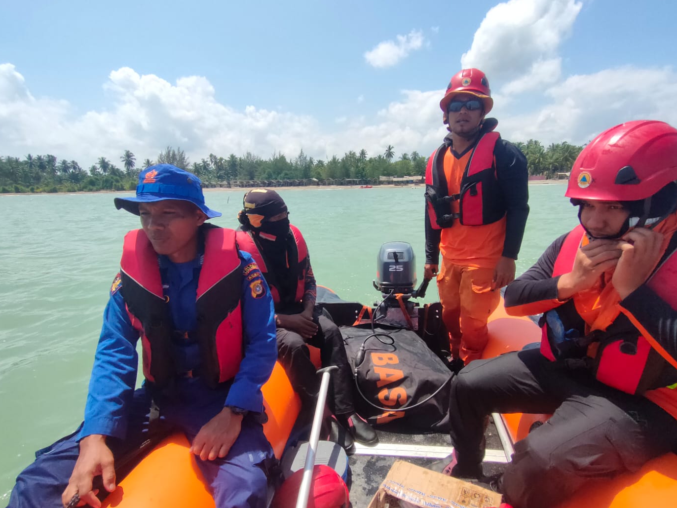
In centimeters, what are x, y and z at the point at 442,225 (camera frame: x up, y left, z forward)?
(21, -79, 289)

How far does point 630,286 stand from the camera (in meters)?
1.27

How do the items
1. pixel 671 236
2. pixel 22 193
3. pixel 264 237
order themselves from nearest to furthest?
1. pixel 671 236
2. pixel 264 237
3. pixel 22 193

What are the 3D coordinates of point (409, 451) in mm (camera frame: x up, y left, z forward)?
(-1170, -419, 2214)

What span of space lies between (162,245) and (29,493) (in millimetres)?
988

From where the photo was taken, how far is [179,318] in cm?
175

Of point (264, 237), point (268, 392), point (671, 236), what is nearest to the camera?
point (671, 236)

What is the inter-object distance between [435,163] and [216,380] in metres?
2.19

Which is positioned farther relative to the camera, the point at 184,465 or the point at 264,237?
the point at 264,237

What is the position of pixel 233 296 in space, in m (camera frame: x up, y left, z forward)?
(-0.20, 0.47, 1.73)

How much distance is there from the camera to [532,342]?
2.57 metres

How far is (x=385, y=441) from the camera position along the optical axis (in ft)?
7.60

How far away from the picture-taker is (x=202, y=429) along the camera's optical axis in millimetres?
1503

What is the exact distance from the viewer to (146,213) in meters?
1.66

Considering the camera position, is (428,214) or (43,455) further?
(428,214)

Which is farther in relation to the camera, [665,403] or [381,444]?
[381,444]

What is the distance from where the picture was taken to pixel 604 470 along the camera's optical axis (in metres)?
1.27

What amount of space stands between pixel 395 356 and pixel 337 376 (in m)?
0.42

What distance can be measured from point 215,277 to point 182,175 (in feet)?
1.53

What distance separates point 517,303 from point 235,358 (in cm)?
133

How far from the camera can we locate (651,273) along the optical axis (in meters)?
1.31

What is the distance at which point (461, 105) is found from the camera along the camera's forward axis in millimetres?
2683

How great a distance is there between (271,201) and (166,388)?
142 centimetres
